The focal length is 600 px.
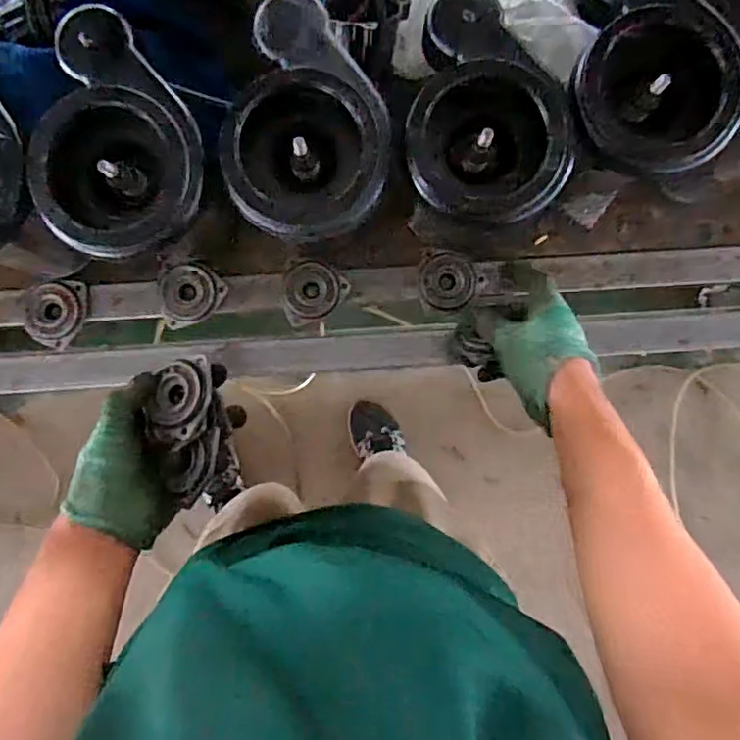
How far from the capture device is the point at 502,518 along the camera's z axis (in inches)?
54.29

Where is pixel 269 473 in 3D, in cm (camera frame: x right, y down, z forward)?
(-23.3, 23.0, 140.5)

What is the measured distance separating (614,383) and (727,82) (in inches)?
41.92

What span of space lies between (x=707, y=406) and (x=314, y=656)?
129.2 centimetres

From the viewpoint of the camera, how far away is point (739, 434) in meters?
1.358

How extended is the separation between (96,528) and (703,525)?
1.387 metres

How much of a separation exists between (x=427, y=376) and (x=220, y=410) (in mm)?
917

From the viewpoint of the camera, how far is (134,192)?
426 mm

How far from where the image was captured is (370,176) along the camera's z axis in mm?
414

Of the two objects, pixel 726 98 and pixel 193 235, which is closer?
pixel 726 98

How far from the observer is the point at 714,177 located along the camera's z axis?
1.882 ft

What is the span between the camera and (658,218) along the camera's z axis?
0.597 meters

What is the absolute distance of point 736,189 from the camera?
0.581m

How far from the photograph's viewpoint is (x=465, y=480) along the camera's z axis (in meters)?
1.407

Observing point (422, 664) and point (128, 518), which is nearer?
point (422, 664)

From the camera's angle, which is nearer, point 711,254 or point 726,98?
point 726,98

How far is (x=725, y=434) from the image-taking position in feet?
4.472

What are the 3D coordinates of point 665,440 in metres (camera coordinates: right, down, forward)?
(0.676, 0.153, 1.404)

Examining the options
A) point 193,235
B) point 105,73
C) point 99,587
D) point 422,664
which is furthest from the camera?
point 193,235

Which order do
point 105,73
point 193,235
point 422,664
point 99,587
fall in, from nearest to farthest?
point 422,664 → point 105,73 → point 99,587 → point 193,235

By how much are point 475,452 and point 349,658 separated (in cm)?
110.4

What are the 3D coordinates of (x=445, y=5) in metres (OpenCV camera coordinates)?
(0.053, -0.258, 0.407)

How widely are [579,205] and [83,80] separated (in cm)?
44.5
